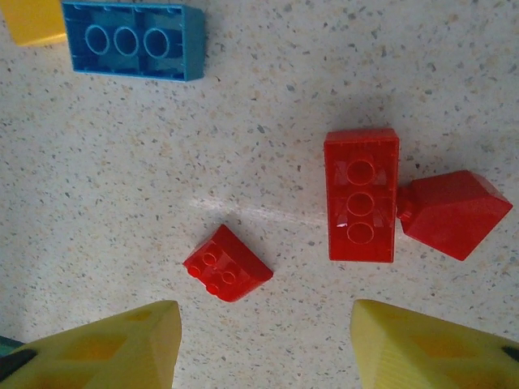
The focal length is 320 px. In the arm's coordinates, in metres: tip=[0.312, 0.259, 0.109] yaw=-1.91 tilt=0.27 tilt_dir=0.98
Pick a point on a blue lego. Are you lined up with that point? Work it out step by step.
Blue lego: at (150, 40)
Where the gripper would land: (308, 194)
Gap right in the image ≈ -0.073 m
Gap up in the image ≈ 0.080 m
Image right, in the arm's axes = (cos(yaw), sin(yaw)) = (cos(-1.91), sin(-1.91)) = (-0.333, -0.943)
Image up, in the arm's axes = (-sin(yaw), cos(yaw)) = (0.943, -0.333)
Move = gap right × image right + gap up × image up = -0.073 × (-0.333, -0.943) + 0.080 × (0.943, -0.333) = (0.100, 0.042) m
Target = tip + move = (0.312, 0.259) + (0.100, 0.042) = (0.412, 0.301) m
Distance to move = √(0.100² + 0.042²) = 0.108 m
Lined up (within 0.02 m)? 0.108 ≥ 0.02, so no
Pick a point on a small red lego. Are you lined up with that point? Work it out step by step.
Small red lego: at (229, 271)
Where the gripper would land: (308, 194)
Gap right in the image ≈ -0.043 m
Gap up in the image ≈ -0.045 m
Image right, in the arm's axes = (cos(yaw), sin(yaw)) = (cos(-1.91), sin(-1.91)) = (-0.333, -0.943)
Image up, in the arm's axes = (-sin(yaw), cos(yaw)) = (0.943, -0.333)
Move = gap right × image right + gap up × image up = -0.043 × (-0.333, -0.943) + (-0.045) × (0.943, -0.333) = (-0.028, 0.056) m
Target = tip + move = (0.312, 0.259) + (-0.028, 0.056) = (0.284, 0.315) m
Distance to move = √((-0.028)² + 0.056²) = 0.063 m
Lined up (within 0.02 m)? 0.063 ≥ 0.02, so no
